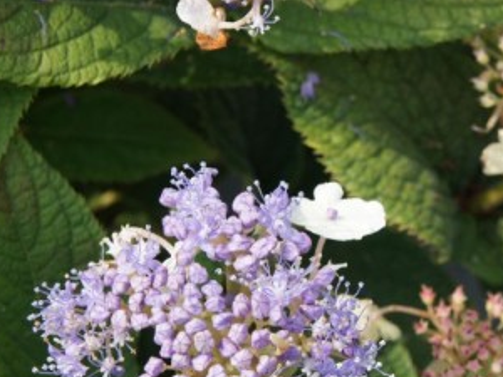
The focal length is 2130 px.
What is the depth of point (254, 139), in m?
0.73
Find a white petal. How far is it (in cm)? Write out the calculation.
Pixel: (337, 215)
Edge pixels: (292, 208), (384, 220)
Apparent span = √((384 − 292)² + (220 − 208)²) = 93 px
Real span ≈ 2.4 cm
Depth = focal length × real span ÷ apparent span = 2130 × 2.4 ÷ 93 = 55.0 cm
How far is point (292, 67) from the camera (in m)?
0.62
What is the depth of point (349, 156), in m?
0.63
